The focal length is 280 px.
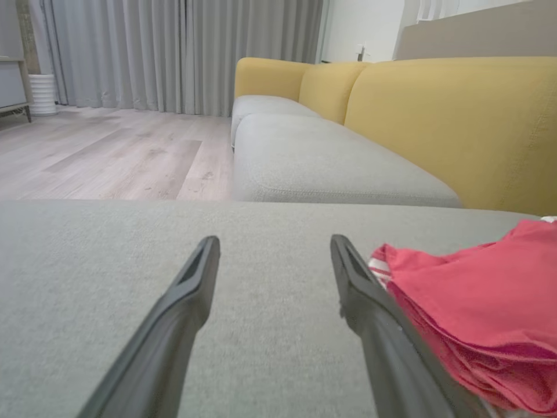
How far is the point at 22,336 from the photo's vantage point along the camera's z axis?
182 millimetres

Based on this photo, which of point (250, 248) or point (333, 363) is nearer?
point (333, 363)

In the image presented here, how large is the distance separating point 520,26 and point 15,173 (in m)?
2.21

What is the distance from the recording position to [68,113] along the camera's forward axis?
2.79 metres

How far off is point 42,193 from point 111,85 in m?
2.64

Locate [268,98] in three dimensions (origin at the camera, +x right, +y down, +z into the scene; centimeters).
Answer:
(-8.2, -86.5, 225.8)

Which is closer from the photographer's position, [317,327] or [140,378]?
[140,378]

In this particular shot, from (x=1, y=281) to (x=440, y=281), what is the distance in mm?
361

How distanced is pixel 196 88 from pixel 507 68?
3.28 metres

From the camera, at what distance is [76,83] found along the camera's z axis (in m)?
3.18

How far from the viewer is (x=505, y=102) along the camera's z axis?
0.67 m

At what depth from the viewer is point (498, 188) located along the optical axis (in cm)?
67.5

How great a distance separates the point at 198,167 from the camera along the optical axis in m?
1.69

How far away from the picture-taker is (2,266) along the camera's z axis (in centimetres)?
24.2

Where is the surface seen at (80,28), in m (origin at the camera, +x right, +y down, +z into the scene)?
(-2.125, -1.944, 2.977)

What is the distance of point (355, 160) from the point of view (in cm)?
76.3

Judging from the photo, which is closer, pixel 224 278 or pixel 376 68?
pixel 224 278
